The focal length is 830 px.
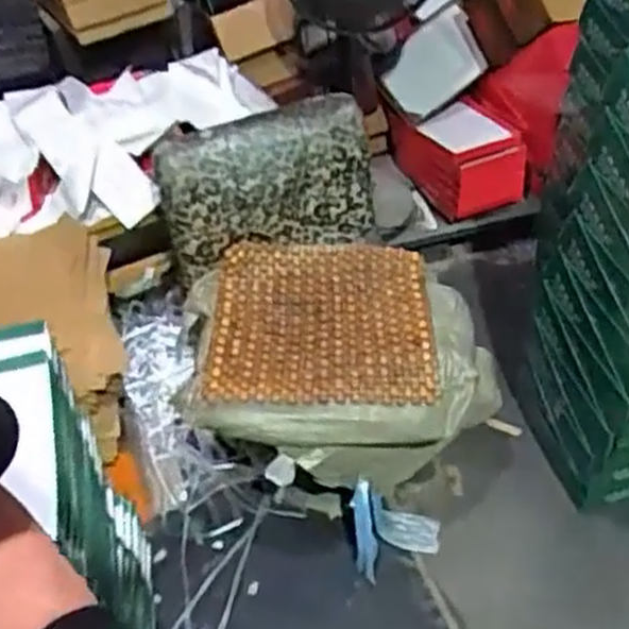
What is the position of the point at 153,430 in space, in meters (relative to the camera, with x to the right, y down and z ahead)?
(-0.367, 0.264, 1.985)

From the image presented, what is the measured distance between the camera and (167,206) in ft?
5.10

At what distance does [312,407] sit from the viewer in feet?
4.88

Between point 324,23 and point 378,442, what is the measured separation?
996 millimetres

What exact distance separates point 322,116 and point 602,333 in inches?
26.89

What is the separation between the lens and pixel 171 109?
1.94 metres

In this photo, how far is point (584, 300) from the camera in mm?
1508

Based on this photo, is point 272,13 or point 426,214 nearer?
point 272,13

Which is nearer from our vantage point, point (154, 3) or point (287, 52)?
point (154, 3)

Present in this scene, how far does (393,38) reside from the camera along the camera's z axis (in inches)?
91.59

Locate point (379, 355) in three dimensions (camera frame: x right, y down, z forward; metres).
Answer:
(0.122, 0.074, 1.546)

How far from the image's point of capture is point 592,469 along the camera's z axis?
1.64 metres

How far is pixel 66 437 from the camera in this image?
135.7cm

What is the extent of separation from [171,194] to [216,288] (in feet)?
0.76

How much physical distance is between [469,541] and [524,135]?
3.599 ft

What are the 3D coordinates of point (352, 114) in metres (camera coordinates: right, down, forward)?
(0.077, -0.408, 1.664)

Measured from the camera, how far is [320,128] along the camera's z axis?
1649 mm

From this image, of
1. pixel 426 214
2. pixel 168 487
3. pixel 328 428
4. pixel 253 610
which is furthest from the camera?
pixel 426 214

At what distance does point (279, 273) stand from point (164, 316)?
0.45 metres

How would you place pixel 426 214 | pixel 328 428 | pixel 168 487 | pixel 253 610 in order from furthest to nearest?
pixel 426 214, pixel 168 487, pixel 253 610, pixel 328 428

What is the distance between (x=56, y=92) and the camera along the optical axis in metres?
1.91

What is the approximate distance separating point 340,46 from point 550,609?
1.67 meters
